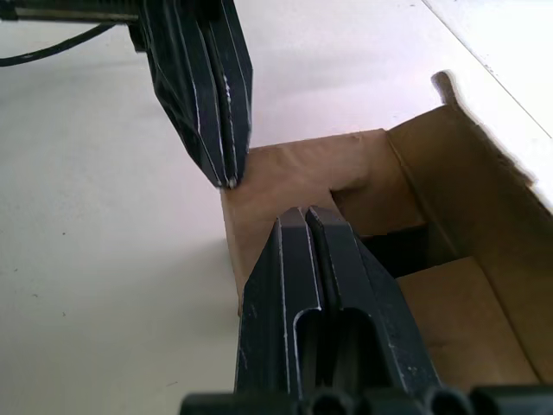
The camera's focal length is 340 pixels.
Which is nearer to the camera, would you say: pixel (x=340, y=277) or pixel (x=405, y=124)?
I'd say pixel (x=340, y=277).
Which is nearer to the camera, would you say: pixel (x=413, y=227) or pixel (x=58, y=224)?
I'd say pixel (x=413, y=227).
Which is nearer to the camera, would you say: pixel (x=125, y=203) or pixel (x=441, y=253)?
I'd say pixel (x=441, y=253).
Estimate depth: pixel (x=24, y=206). [cm]
16.2 cm.
